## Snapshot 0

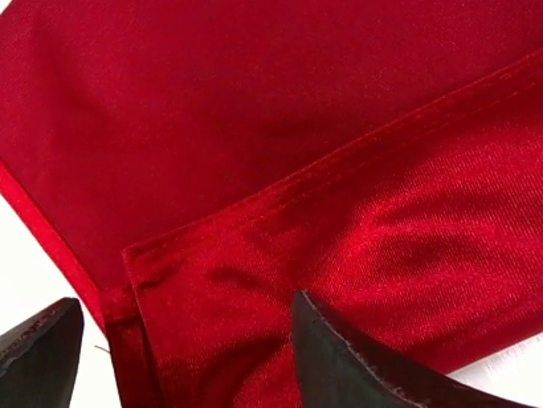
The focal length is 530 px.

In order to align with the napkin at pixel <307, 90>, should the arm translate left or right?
My answer: right.
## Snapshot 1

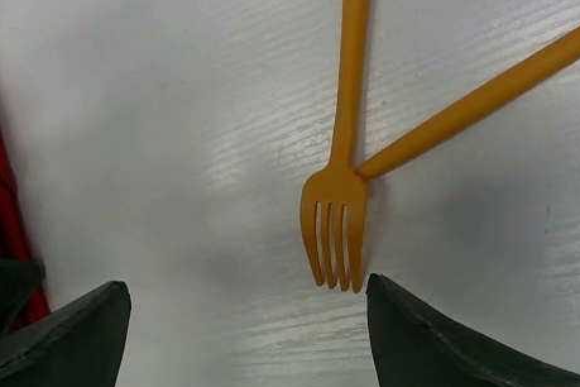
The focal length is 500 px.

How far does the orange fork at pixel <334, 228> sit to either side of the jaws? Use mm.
30 millimetres right, approximately.
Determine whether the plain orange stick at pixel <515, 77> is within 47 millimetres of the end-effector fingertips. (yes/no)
no
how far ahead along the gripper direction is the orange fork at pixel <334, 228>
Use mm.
Around 31 millimetres forward.
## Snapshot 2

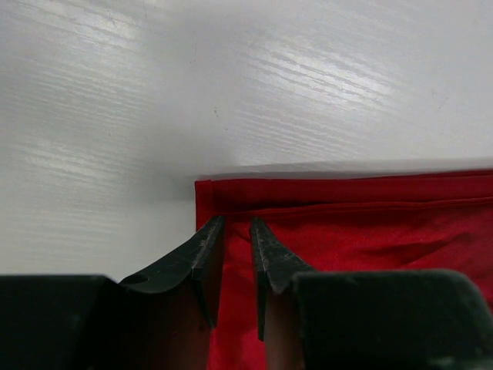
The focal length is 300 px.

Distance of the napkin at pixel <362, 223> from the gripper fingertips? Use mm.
88 millimetres in a straight line.
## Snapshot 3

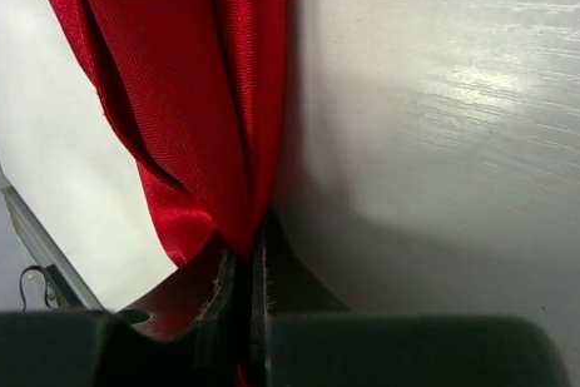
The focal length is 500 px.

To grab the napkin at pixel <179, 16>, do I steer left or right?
Should be left.
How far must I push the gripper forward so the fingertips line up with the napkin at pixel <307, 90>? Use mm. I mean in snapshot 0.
Around 45 millimetres forward.
